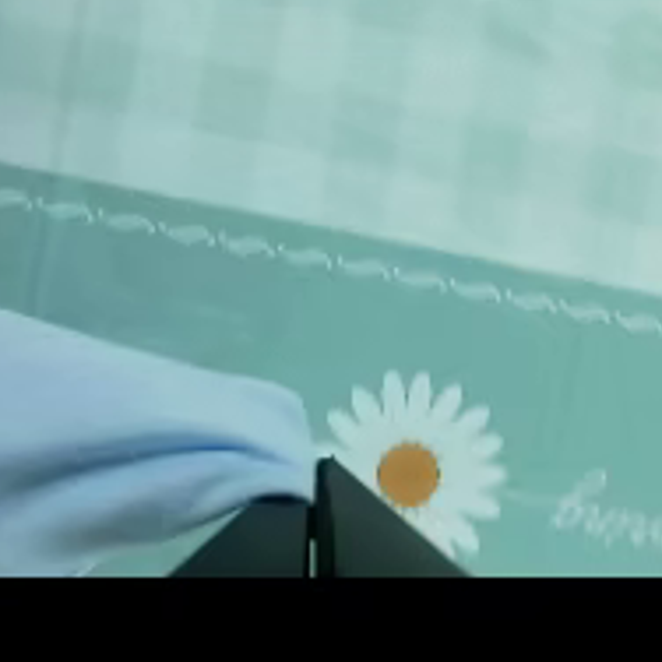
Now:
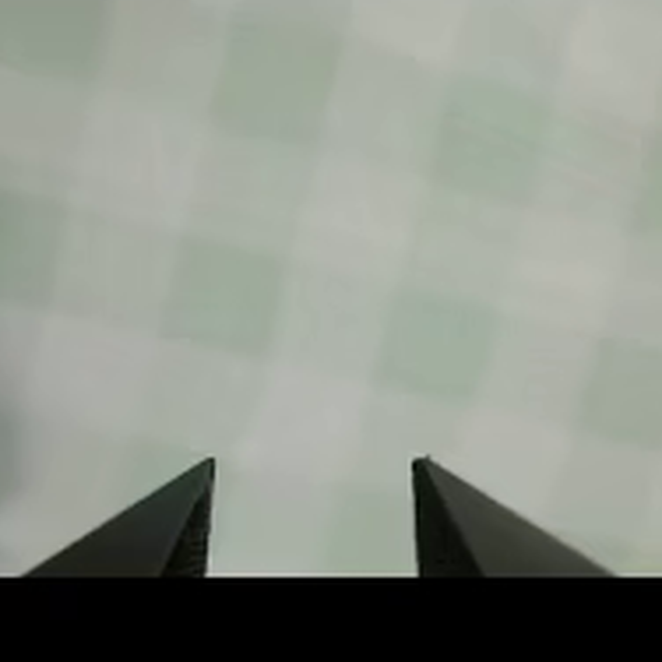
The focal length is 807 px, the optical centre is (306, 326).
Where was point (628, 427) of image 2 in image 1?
[511, 46]
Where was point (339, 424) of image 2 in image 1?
[324, 50]
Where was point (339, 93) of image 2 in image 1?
out of view
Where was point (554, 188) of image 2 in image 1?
out of view
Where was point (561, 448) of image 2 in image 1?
[469, 62]
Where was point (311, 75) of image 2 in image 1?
out of view
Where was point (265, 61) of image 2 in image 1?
out of view
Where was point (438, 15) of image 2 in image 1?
out of view
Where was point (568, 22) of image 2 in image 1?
out of view
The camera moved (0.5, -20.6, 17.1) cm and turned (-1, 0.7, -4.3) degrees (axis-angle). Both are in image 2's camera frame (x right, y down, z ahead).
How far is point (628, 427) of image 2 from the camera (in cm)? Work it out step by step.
In image 1: (511, 46)
Lens distortion: small
Corrected for the turn = (511, 46) rotated by (1, -0.7, 4.3) degrees = (523, 47)
Shift in y = 47 - 427 = -380 px
Pixels from centre = 47 - 326 = -279 px
Depth = (focal length * move down - pixels from centre * move ahead) / shift = (807 * (-20.6) - (-279) * 17.1) / (-380) = (-16624.2 - (-4770.9)) / (-380) = -11853.3 / (-380) = 31.2 cm
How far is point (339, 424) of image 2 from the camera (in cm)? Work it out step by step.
In image 1: (324, 50)
Lens distortion: small
Corrected for the turn = (324, 50) rotated by (1, -0.7, 4.3) degrees = (336, 36)
Shift in y = 36 - 424 = -388 px
Pixels from centre = 36 - 326 = -290 px
Depth = (focal length * move down - pixels from centre * move ahead) / shift = (807 * (-20.6) - (-290) * 17.1) / (-388) = (-16624.2 - (-4959)) / (-388) = -11665.2 / (-388) = 30.1 cm
